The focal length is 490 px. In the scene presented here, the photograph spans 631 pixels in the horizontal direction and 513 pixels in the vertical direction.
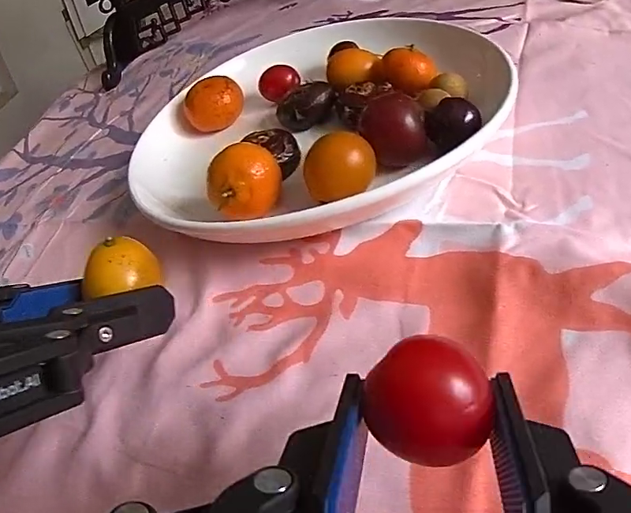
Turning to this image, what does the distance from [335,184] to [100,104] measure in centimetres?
46.9

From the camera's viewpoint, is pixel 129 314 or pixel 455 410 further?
pixel 129 314

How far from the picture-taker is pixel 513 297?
0.182 meters

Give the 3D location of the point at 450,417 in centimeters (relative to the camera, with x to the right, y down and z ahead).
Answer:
(2.8, 3.5, 9.8)

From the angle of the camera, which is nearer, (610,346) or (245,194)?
(610,346)

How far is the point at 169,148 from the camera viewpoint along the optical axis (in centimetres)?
34.2

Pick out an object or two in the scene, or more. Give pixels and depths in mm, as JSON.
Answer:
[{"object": "red tomato", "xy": [431, 402], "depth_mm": 100}, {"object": "plate", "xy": [169, 177], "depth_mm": 318}]

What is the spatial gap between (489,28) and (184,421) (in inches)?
15.22

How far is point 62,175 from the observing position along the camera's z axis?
438mm

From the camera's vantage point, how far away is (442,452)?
0.100 meters

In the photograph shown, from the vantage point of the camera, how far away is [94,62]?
1.477 metres

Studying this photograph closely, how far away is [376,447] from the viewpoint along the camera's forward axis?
165 mm

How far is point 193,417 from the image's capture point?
0.198 metres

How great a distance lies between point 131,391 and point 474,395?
17.7cm

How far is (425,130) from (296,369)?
5.59 inches

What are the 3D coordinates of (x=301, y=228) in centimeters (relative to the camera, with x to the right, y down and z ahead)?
(-0.6, -1.2, 21.8)

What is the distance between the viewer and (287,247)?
25.4 cm
